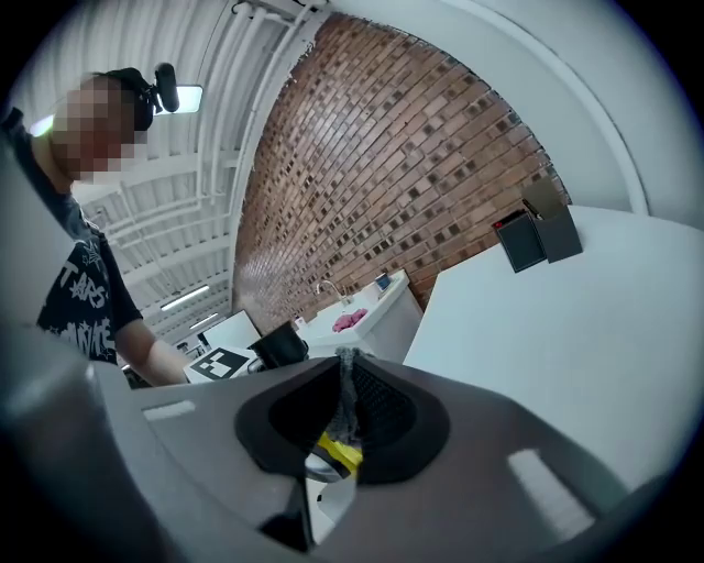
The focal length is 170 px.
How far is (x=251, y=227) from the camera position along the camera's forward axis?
5.950 ft

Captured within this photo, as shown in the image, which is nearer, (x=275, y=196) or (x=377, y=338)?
(x=377, y=338)

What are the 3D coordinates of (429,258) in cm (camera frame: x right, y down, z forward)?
(39.6, -8.2, 76.4)

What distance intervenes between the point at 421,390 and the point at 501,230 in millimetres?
400

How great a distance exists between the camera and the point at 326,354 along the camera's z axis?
2.530ft

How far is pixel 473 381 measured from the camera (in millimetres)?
171

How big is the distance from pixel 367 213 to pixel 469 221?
50.1 centimetres

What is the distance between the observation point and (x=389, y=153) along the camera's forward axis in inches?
26.14

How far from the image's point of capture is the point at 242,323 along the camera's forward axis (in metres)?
3.477

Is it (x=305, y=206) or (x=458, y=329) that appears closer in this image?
(x=458, y=329)

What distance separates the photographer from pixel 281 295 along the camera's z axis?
1983 millimetres

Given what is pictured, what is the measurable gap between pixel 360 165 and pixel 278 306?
6.596 feet

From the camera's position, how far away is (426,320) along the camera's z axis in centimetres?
40.5

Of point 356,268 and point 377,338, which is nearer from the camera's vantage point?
point 377,338

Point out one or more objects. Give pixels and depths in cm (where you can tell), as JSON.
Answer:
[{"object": "yellow bottle", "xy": [333, 449]}, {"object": "thin grey cloth", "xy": [343, 390], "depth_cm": 9.9}]

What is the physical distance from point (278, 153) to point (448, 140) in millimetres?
1188

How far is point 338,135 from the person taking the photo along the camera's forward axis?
76.4 centimetres

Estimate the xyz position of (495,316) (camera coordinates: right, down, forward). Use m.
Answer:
(0.269, 0.074, 0.241)
